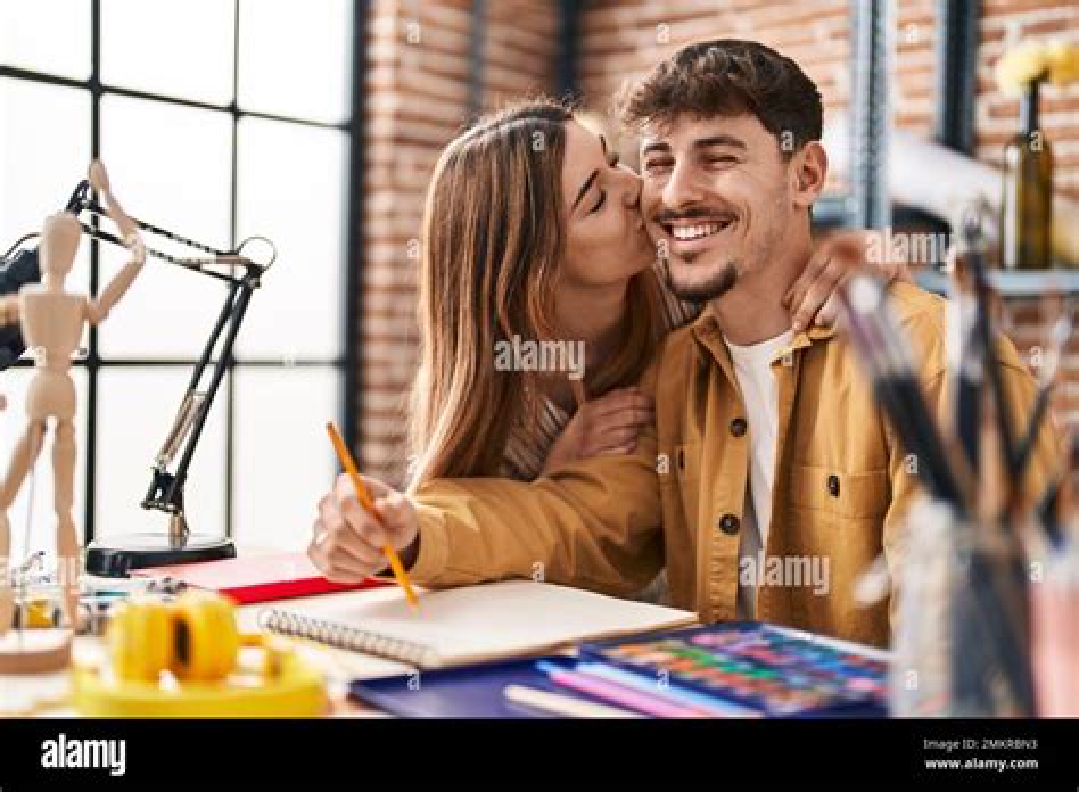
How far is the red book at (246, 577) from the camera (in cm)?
110.1
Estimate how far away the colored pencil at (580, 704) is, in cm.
70.6
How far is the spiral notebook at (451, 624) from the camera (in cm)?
89.5
